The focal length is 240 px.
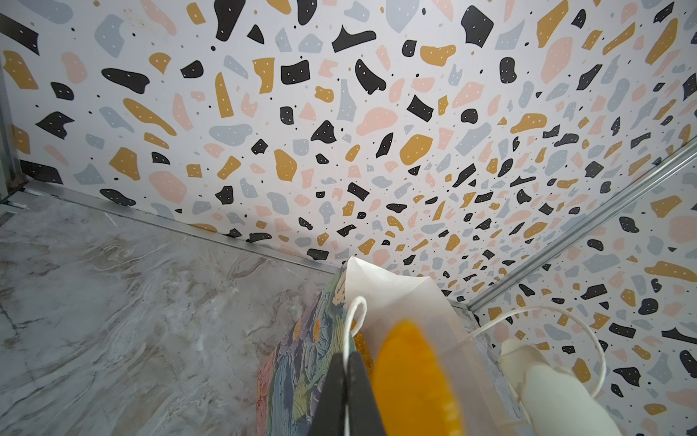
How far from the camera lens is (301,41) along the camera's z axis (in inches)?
13.22

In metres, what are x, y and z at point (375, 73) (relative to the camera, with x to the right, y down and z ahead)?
(0.047, -0.227, 0.378)

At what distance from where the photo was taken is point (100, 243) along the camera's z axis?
0.367 m

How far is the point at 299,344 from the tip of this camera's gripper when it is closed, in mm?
159

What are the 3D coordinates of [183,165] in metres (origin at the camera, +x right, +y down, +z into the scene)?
(-0.276, -0.102, 0.416)

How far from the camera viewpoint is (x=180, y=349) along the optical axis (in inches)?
13.23

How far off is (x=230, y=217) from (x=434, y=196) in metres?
0.451

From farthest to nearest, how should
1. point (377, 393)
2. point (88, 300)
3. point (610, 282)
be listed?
point (610, 282)
point (88, 300)
point (377, 393)

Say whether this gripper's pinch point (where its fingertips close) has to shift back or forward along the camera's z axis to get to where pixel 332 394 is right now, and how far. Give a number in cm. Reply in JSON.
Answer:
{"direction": "back", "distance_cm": 2.2}

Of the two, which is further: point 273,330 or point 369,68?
point 273,330

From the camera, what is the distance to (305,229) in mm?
559

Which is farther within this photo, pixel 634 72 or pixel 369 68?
pixel 634 72

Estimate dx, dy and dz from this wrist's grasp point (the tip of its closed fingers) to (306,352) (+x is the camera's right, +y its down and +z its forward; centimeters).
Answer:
(-3.4, 5.2, 12.3)

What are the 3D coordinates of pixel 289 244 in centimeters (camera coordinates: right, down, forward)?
(-13.1, 3.4, 58.1)

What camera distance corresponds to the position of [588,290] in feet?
2.287

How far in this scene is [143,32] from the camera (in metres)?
0.300

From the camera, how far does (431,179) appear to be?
533 mm

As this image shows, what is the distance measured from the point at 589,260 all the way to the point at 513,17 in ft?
2.277

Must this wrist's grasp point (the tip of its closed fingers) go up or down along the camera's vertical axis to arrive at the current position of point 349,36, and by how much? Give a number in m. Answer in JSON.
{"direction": "up", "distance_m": 0.305}

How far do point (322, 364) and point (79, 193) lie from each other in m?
0.502

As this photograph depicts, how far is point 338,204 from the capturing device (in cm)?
53.4

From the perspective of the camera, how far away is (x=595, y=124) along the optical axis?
20.50 inches

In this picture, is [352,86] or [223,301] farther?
[223,301]

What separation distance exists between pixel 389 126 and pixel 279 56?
205 mm

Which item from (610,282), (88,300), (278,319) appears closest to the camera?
(88,300)

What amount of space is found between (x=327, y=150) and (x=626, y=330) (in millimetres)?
861

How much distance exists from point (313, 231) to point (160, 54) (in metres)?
0.374
